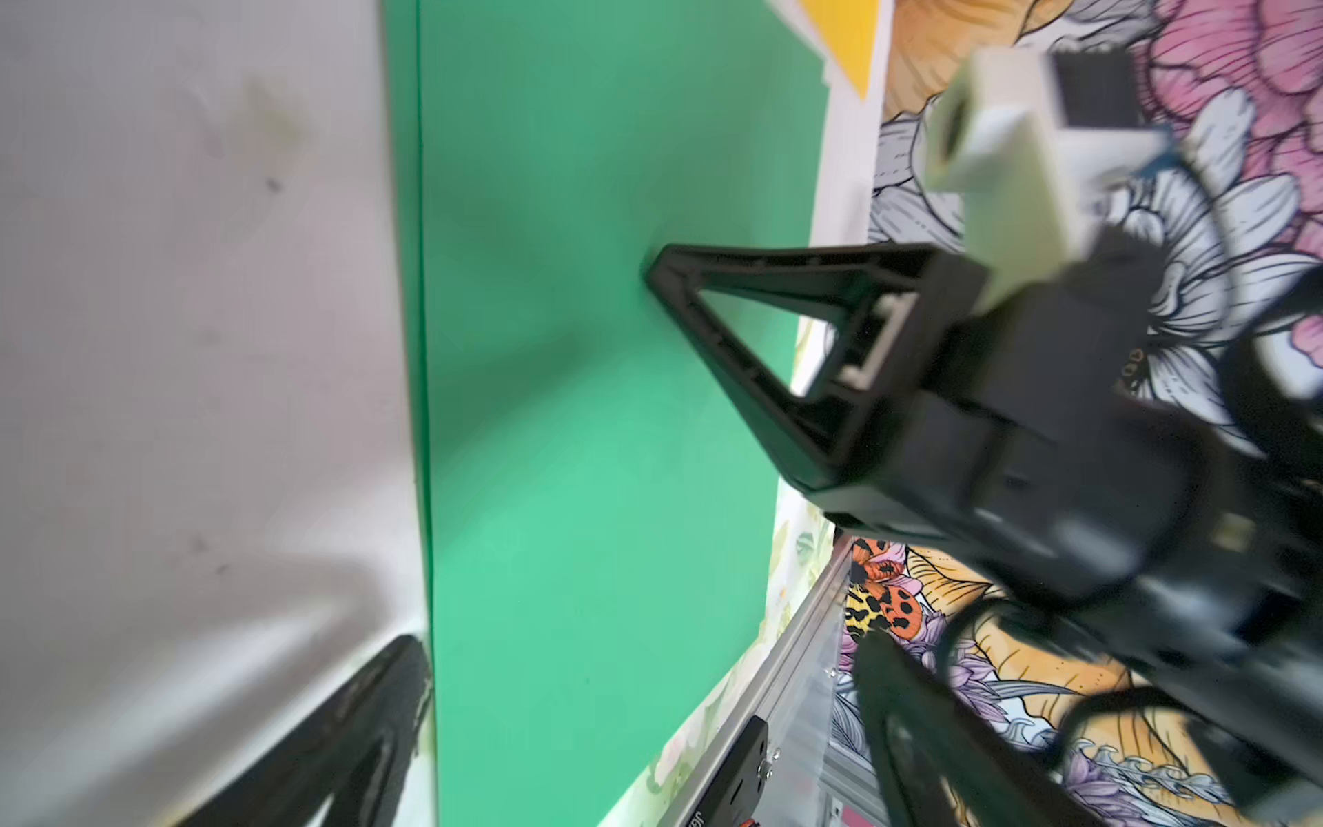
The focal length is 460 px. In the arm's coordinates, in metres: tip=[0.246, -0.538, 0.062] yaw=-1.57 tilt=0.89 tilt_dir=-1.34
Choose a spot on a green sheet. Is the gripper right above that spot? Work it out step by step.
Green sheet: pixel (603, 130)
Spot straight below the gripper: (506, 563)
Gap right in the picture: about 0.043 m
Gap up in the picture: about 0.106 m
Picture right, in the arm's axes = (cos(yaw), sin(yaw)) = (cos(-1.57), sin(-1.57)) = (0.001, -1.000)
Picture up, in the arm's axes = (-sin(yaw), cos(yaw)) = (1.000, 0.001)
Move = gap right * picture right + gap up * picture up = 0.043 * (0.001, -1.000) + 0.106 * (1.000, 0.001) = (0.106, -0.043) m
Target = tip + move = (0.246, -0.538) + (0.106, -0.043) = (0.352, -0.581) m
Length of the move = sqrt(0.106^2 + (-0.043)^2) = 0.114 m
Lined up (within 0.02 m)? 0.114 >= 0.02, so no
